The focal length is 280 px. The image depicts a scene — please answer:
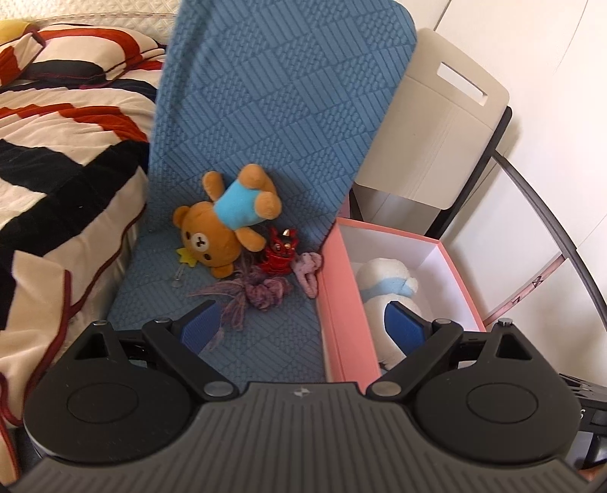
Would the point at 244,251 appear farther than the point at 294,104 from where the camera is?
Yes

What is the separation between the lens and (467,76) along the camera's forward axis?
43.8cm

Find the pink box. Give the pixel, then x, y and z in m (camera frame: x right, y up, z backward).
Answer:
[342,315], at (0.055, -0.124, -0.468)

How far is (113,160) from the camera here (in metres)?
0.388

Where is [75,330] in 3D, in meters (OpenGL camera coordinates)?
(-0.324, -0.124, -0.281)

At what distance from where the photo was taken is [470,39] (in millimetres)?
743

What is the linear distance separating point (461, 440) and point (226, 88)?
461 mm

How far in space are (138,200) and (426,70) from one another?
0.590 m

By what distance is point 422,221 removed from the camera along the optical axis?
909mm

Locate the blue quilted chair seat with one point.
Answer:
[262,341]

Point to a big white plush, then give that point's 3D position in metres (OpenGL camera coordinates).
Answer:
(387, 281), at (0.144, -0.073, -0.512)

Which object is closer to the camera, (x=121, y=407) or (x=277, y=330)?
(x=121, y=407)

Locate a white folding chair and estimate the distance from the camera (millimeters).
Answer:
[440,125], 508 millimeters

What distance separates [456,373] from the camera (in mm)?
62

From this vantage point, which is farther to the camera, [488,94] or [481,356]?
[488,94]

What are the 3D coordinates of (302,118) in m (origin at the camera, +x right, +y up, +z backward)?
(-0.010, 0.196, -0.424)

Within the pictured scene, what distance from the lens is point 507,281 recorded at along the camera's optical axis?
1.868 feet

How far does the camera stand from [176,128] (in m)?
0.403

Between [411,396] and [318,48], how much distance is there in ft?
1.432

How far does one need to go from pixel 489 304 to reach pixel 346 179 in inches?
19.08

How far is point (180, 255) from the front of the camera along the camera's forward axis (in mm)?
511

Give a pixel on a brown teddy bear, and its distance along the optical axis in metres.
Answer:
(228, 220), 0.463 metres
